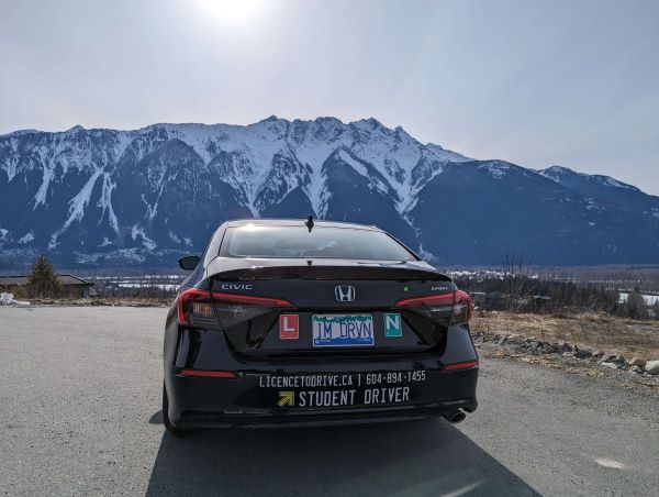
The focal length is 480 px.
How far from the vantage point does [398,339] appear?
2.80 meters

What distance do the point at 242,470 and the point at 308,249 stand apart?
1520 mm

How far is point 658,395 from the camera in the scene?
15.5 ft

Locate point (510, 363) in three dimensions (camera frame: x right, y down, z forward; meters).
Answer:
(2.33, 1.48, 6.19)

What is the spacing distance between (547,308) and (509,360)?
790 centimetres

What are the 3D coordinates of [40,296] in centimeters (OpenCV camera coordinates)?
(-1239, 204, 2058)

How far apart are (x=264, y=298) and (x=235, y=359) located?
0.36 meters

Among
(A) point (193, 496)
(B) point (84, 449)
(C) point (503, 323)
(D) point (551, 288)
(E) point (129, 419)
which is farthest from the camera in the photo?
(D) point (551, 288)

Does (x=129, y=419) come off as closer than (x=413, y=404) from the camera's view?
No

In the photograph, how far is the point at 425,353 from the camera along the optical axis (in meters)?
2.84

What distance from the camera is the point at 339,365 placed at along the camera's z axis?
2.65 m

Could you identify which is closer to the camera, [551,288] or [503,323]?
[503,323]

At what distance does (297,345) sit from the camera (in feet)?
8.67

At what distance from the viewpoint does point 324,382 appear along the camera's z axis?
2.62m

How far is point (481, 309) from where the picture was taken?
1410cm

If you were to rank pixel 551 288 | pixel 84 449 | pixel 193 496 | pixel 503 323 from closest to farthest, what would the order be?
pixel 193 496
pixel 84 449
pixel 503 323
pixel 551 288

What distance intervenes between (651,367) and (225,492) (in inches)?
207

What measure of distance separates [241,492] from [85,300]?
1827 cm

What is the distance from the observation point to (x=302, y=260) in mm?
3010

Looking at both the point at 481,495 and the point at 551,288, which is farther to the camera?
the point at 551,288

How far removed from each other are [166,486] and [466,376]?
1.83 metres

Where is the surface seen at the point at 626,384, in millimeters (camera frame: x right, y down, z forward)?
(3195, 1459, 5172)

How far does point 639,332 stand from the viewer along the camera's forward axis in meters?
9.66
